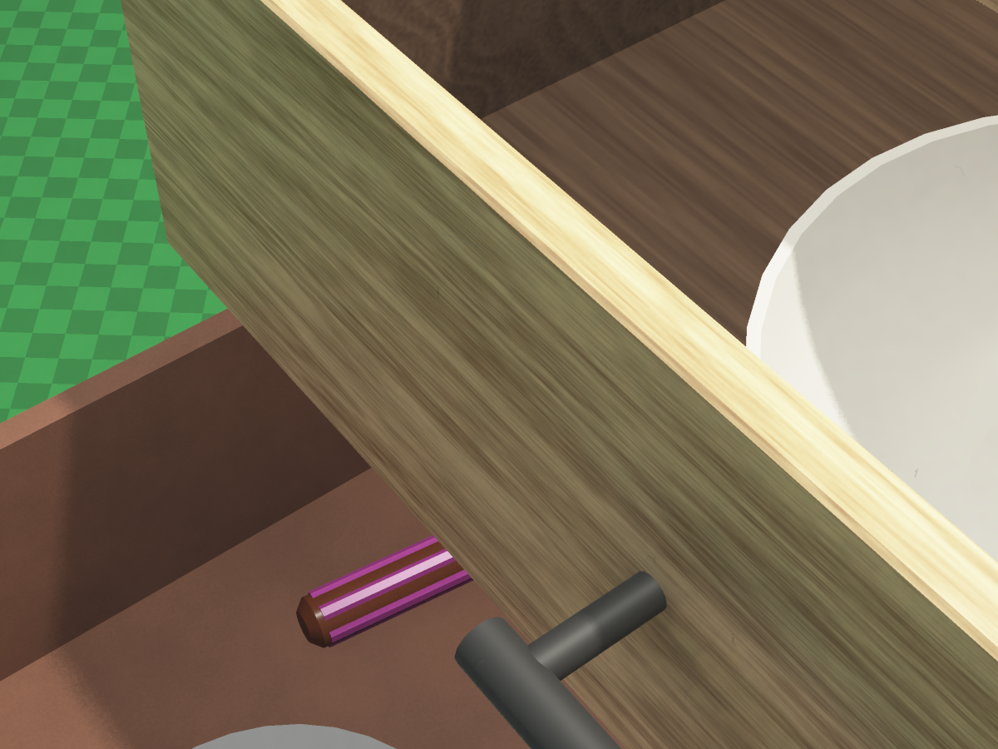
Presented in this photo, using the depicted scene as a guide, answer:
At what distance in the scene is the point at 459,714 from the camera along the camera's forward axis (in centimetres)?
47.0

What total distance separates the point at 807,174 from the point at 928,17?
8.4 centimetres

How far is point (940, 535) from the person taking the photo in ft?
0.730

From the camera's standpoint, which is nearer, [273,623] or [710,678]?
[710,678]

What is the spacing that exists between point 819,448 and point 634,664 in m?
0.087

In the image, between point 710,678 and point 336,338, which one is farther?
point 336,338

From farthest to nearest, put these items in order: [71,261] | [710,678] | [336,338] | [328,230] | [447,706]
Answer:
[71,261] → [447,706] → [336,338] → [328,230] → [710,678]

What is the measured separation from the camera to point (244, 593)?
497 millimetres

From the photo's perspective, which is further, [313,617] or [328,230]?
[313,617]

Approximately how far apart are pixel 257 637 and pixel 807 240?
0.217m

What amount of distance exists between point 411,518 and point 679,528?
0.259 metres

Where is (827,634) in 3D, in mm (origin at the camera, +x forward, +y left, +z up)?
(242, -49, -39)

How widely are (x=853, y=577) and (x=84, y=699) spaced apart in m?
0.304

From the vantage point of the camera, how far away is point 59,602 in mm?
470

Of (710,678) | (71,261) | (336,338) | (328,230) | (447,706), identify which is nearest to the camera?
(710,678)

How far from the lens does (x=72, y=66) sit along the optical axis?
877 mm

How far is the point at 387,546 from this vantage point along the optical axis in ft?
1.670

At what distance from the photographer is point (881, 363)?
37.5cm

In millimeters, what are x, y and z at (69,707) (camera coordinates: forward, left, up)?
(470, 124, -96)

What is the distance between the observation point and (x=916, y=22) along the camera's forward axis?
19.18 inches

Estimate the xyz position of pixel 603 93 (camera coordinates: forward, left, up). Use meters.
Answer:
(0.463, -0.030, 0.080)

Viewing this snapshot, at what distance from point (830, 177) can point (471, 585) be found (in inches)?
6.48

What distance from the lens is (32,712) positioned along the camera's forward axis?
1.538 feet
